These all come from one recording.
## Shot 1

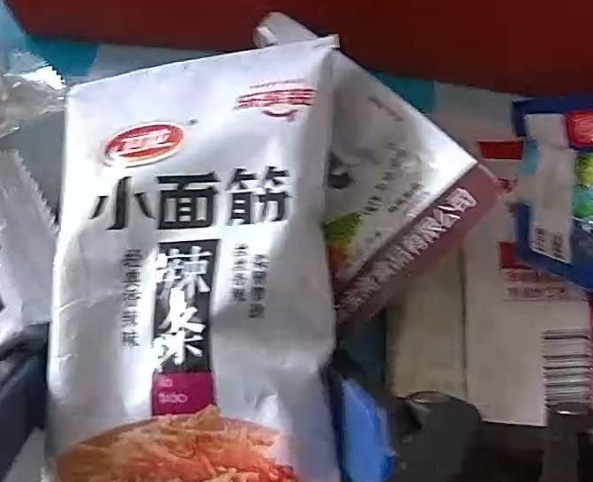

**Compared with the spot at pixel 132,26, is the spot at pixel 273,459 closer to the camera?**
Yes

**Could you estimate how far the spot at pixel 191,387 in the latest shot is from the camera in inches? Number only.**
5.1

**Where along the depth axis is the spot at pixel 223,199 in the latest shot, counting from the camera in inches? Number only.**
5.7

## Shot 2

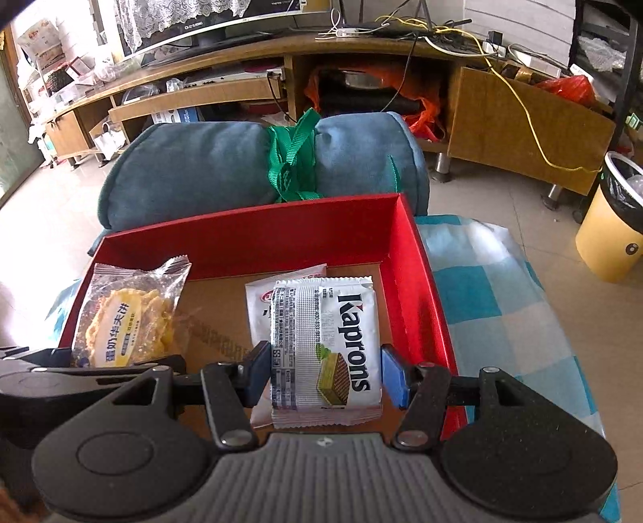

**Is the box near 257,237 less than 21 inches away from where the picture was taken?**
Yes

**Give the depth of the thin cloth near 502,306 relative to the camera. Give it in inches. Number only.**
9.1

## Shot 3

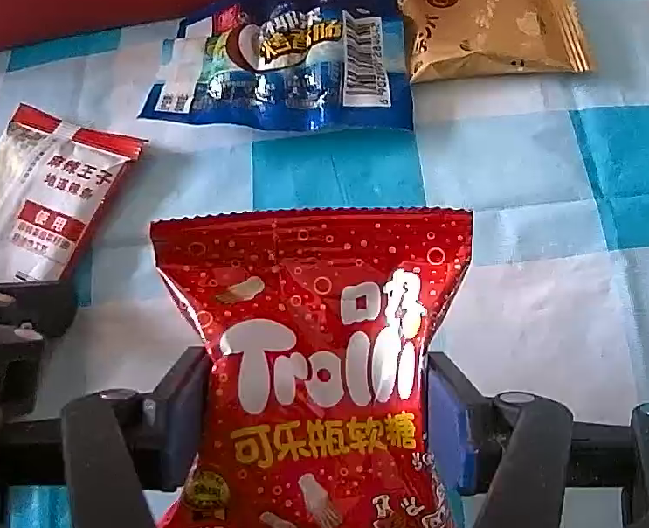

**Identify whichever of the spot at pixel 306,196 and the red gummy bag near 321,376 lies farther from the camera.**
spot at pixel 306,196

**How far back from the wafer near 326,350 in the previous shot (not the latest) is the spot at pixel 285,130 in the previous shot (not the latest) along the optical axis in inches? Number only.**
7.4

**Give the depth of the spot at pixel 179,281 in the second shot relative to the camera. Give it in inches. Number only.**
7.7

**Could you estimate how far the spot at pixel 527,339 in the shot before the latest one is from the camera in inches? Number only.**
8.2

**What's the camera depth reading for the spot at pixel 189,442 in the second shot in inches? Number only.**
2.0

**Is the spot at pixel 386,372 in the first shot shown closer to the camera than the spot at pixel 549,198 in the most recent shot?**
Yes

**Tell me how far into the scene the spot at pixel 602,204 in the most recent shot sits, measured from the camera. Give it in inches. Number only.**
8.0

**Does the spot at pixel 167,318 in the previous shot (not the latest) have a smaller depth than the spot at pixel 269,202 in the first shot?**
No

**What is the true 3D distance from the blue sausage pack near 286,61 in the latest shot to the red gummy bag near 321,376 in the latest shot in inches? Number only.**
4.9

